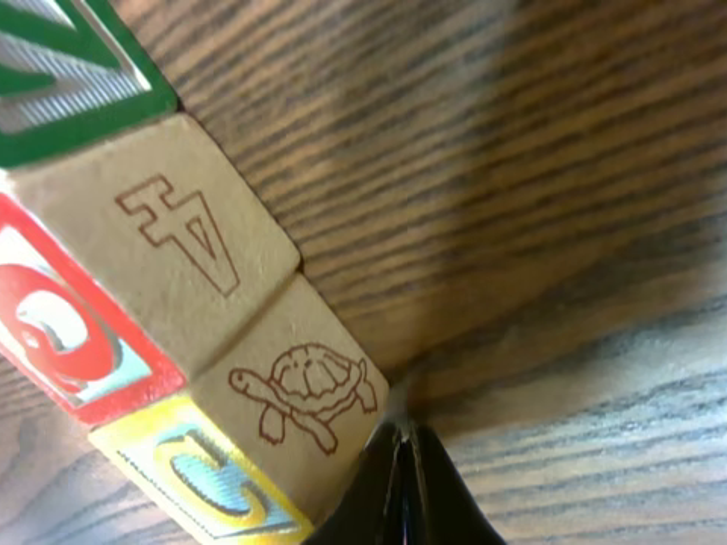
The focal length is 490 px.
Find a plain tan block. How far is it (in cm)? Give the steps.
Location: (153, 214)
Edge pixels: (93, 147), (251, 314)
Apparent size = √((251 - 93)² + (314 - 147)²) = 230 px
True size ≈ 3.0 cm
Distance from the camera = focal length × true size / apparent size = 490 × 3.0 / 230 = 6.4 cm
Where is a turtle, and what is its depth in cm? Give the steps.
Location: (314, 385)
Edge pixels: (289, 348), (329, 454)
Apparent size = √((329 - 289)² + (454 - 348)²) = 113 px
True size ≈ 1.8 cm
Distance from the camera = focal length × true size / apparent size = 490 × 1.8 / 113 = 7.8 cm
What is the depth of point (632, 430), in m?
0.08
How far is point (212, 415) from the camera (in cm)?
6.4
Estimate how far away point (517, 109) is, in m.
0.06
